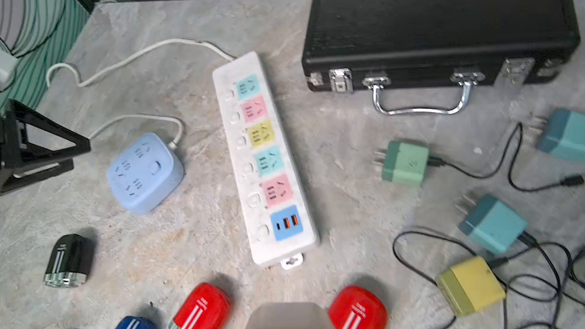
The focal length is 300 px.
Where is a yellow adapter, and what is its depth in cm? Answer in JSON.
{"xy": [472, 289], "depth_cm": 29.2}
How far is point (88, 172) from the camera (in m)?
0.504
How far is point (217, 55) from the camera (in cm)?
53.6
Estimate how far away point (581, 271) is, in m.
0.299
